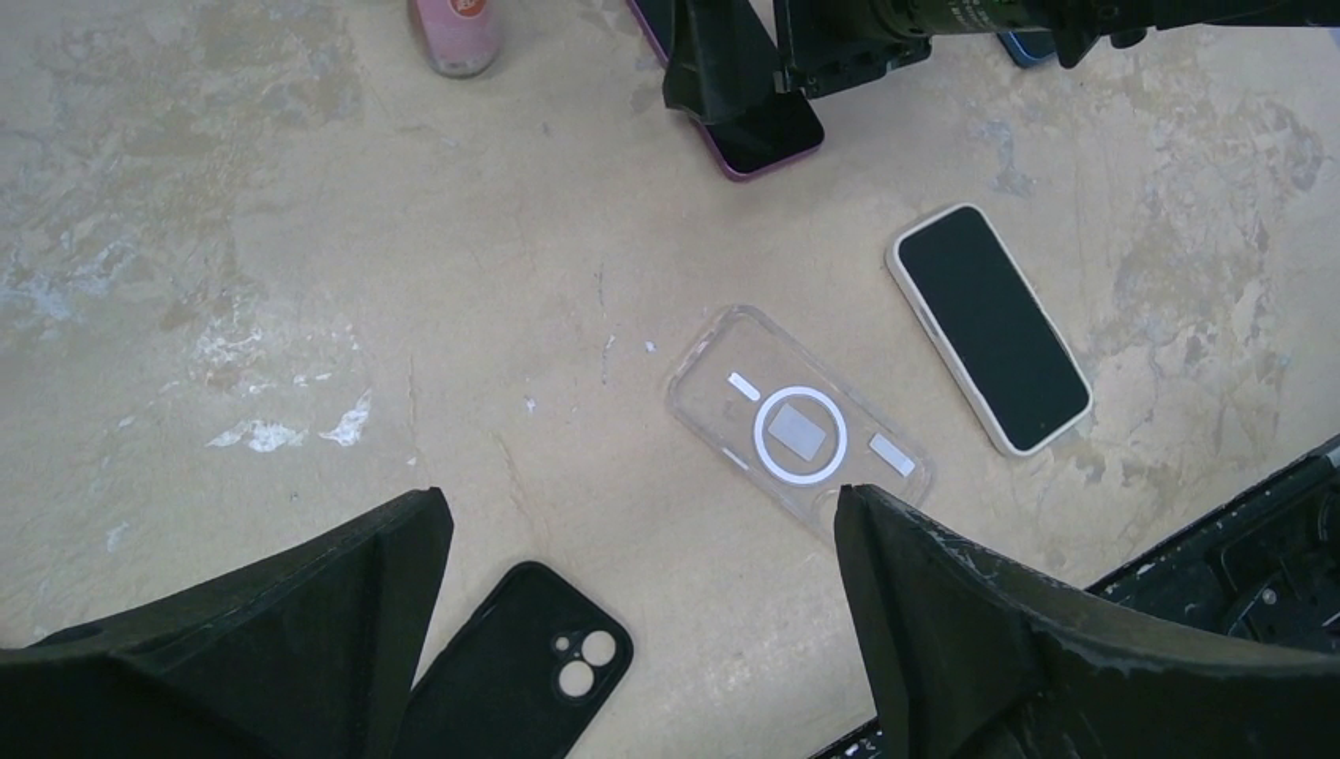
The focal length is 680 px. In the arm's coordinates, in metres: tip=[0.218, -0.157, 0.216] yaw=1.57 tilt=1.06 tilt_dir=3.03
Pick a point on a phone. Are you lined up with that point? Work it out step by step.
Phone: at (993, 332)
Where the gripper would land if lowered vertically: (581, 522)
Error right in the picture ≈ 0.240 m
Error up in the picture ≈ 0.112 m
Picture right, in the arm's axes = (cos(yaw), sin(yaw)) = (cos(1.57), sin(1.57)) = (0.001, 1.000)
Picture up, in the arm's axes = (-sin(yaw), cos(yaw)) = (-1.000, 0.001)
Move = error right · picture right + error up · picture up = 0.240 · (0.001, 1.000) + 0.112 · (-1.000, 0.001) = (-0.112, 0.240) m
Goal = tip + move = (0.218, -0.157) + (-0.112, 0.240) = (0.106, 0.083) m
Distance to move = √((-0.112)² + 0.240²) = 0.265 m
Lined up (within 0.02 m)? 0.265 ≥ 0.02, so no
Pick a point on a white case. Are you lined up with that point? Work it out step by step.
White case: at (1007, 449)
Where the gripper would land if lowered vertically: (581, 522)
Error right in the picture ≈ 0.247 m
Error up in the picture ≈ 0.043 m
Picture right, in the arm's axes = (cos(yaw), sin(yaw)) = (cos(1.57), sin(1.57)) = (0.001, 1.000)
Picture up, in the arm's axes = (-sin(yaw), cos(yaw)) = (-1.000, 0.001)
Move = error right · picture right + error up · picture up = 0.247 · (0.001, 1.000) + 0.043 · (-1.000, 0.001) = (-0.043, 0.247) m
Goal = tip + move = (0.218, -0.157) + (-0.043, 0.247) = (0.175, 0.090) m
Distance to move = √((-0.043)² + 0.247²) = 0.251 m
Lined up (within 0.02 m)? 0.251 ≥ 0.02, so no
